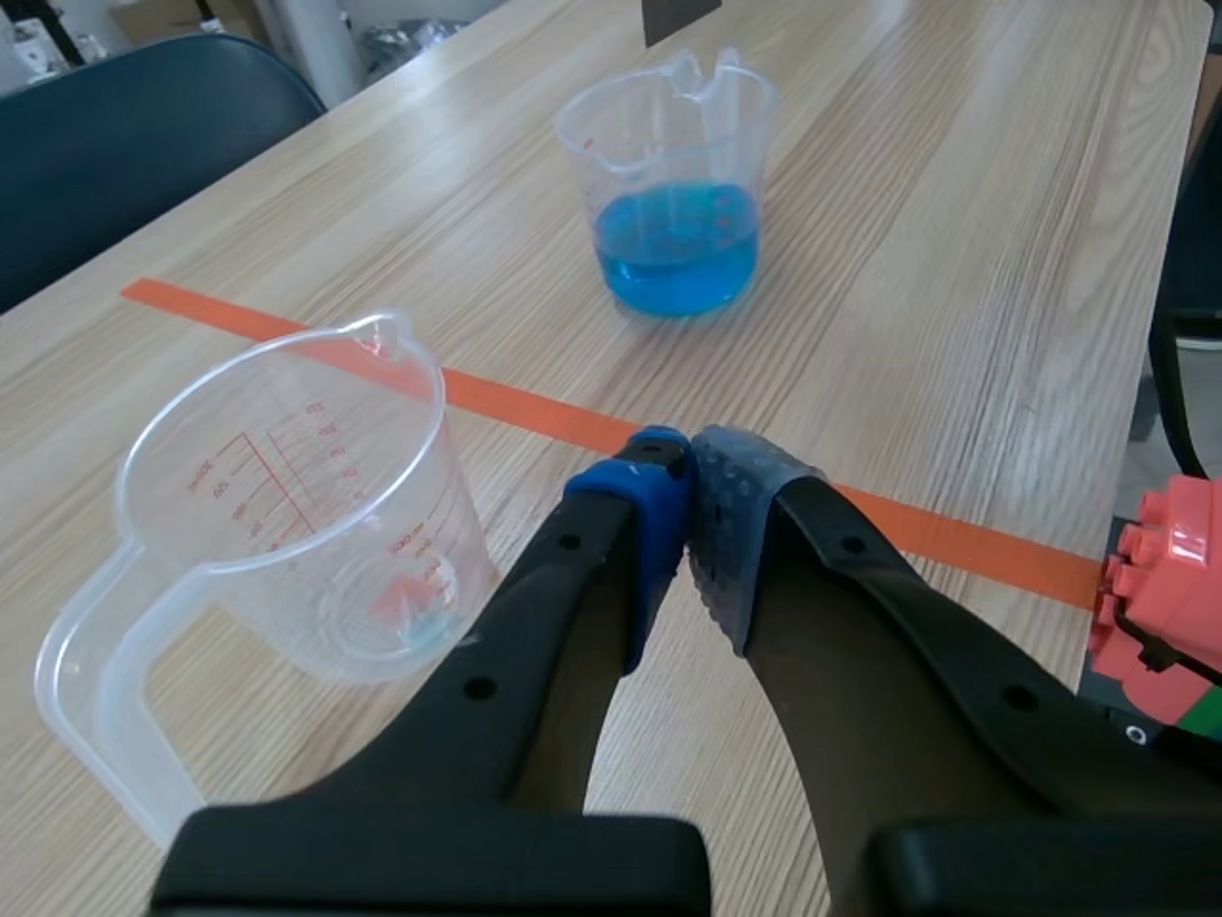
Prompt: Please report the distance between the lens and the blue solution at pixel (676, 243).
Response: 12.7in, roughly.

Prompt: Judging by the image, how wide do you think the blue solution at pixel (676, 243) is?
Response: Just about 2.8in.

